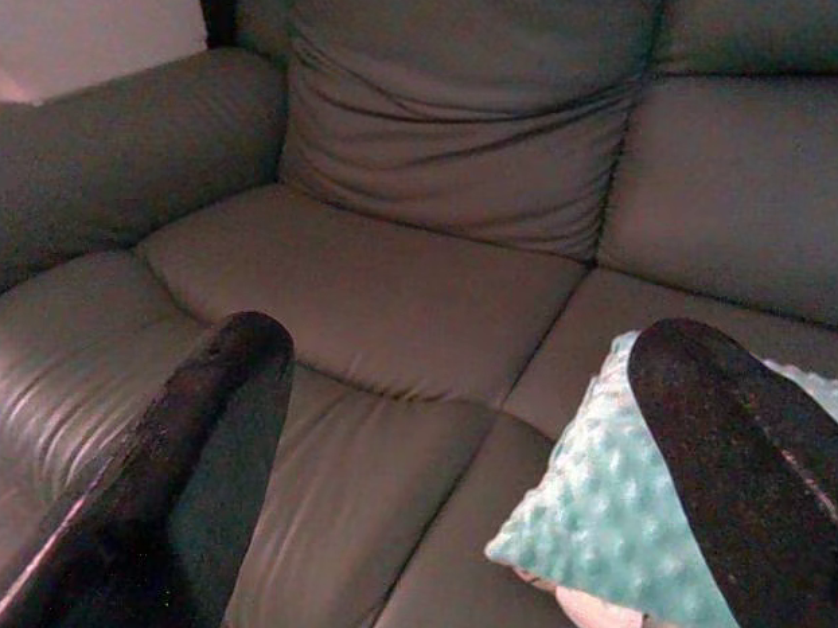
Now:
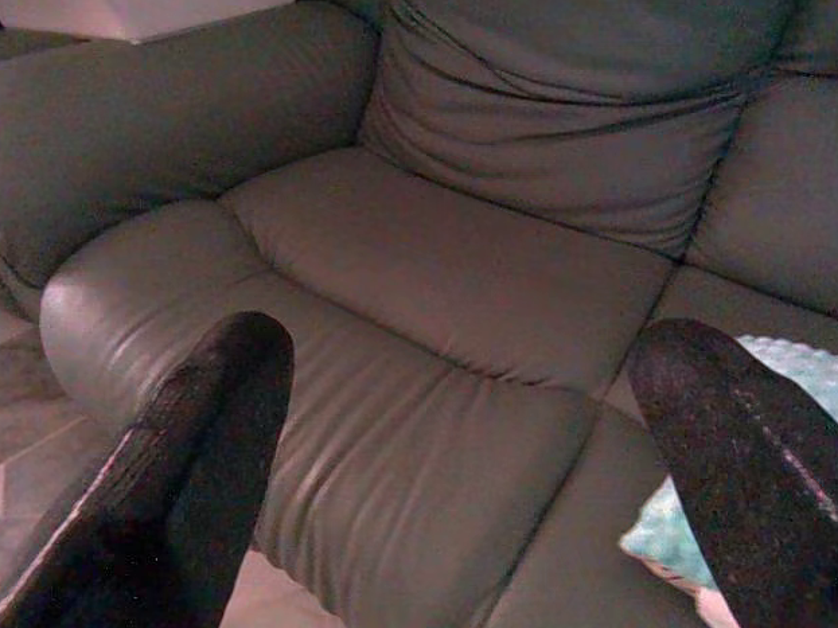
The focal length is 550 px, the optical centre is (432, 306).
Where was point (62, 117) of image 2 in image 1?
out of view
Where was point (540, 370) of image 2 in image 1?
[439, 385]
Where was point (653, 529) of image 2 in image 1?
[511, 533]
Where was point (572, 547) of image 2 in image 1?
[450, 560]
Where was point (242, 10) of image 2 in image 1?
[152, 62]
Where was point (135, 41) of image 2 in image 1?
[37, 102]
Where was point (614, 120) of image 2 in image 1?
[508, 134]
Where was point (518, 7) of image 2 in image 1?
[405, 36]
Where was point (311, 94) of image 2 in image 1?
[224, 137]
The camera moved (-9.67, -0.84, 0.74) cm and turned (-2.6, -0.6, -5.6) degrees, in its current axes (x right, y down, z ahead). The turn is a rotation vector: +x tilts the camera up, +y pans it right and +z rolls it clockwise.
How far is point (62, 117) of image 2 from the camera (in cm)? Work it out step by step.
Same point in image 1: out of view, so can't triangulate
Depth ≈ 59.4 cm
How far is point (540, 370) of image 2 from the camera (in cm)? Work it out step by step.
Same point in image 1: (439, 385)
Lens distortion: small
With the camera's turn undone = (439, 385) rotated by (2.6, 0.6, 5.6) degrees = (438, 360)
Shift in x = 438 − 540 = -102 px
Pixels from centre = 438 − 432 = 6 px
Depth = (focal length × move right − pixels from centre × move ahead) ÷ shift = (550 × (-9.67) − 6 × 0.74) ÷ (-102) = (-5318.5 − 4.44) ÷ (-102) = -5322.94 ÷ (-102) = 52.2 cm
